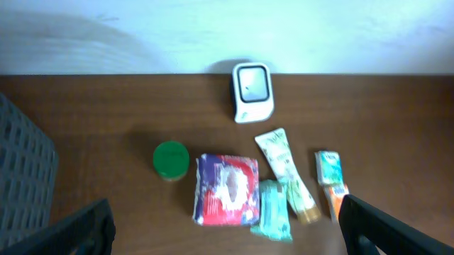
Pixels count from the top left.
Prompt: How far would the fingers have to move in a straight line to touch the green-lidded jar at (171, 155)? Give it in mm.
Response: 351 millimeters

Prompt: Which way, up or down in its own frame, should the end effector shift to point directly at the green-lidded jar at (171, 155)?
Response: down

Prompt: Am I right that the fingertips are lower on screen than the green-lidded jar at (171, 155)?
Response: yes

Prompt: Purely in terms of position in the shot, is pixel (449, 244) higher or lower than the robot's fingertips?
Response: lower

